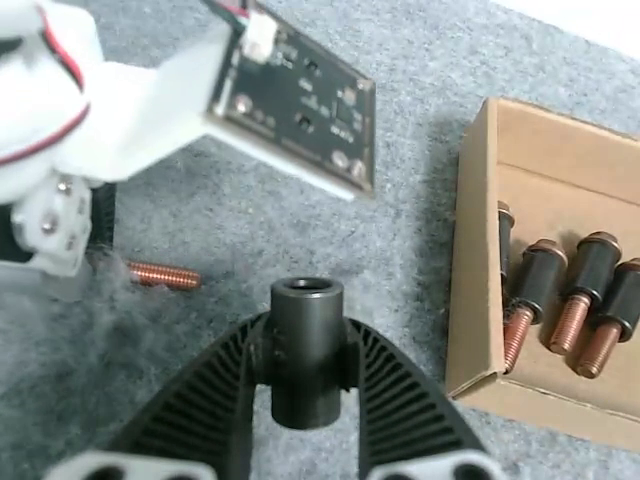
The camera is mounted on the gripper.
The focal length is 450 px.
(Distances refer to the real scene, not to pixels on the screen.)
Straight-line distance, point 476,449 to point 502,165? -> In the real scene, point 476,449 and point 502,165 are separated by 21.8 centimetres, point to point.
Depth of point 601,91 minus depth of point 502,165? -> The distance from the camera to point 601,91 exceeds that to point 502,165 by 7.2 centimetres.
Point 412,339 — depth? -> From where the picture was taken, point 412,339 is about 19.4 centimetres away.
